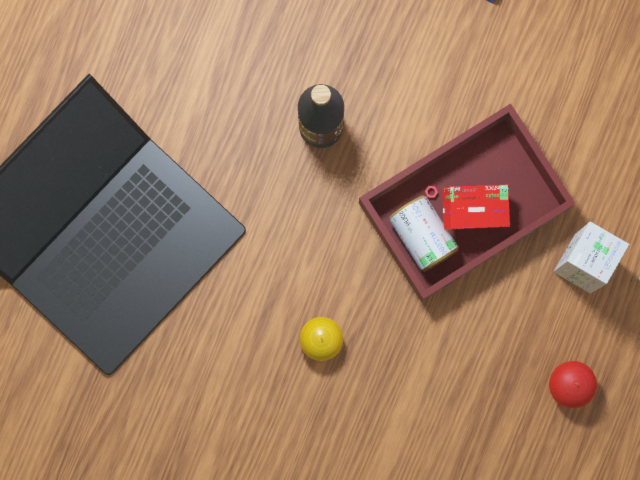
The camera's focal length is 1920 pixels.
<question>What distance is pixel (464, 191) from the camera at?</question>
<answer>Somewhere near 3.18 metres.</answer>
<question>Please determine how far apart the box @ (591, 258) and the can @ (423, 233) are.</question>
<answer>I get 0.29 metres.</answer>
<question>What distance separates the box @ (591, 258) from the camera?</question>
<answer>Depth: 3.07 metres.</answer>
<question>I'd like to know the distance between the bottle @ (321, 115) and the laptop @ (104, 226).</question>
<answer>Best guess: 0.45 metres.</answer>
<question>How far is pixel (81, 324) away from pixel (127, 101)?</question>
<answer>About 0.39 metres, straight-line.</answer>
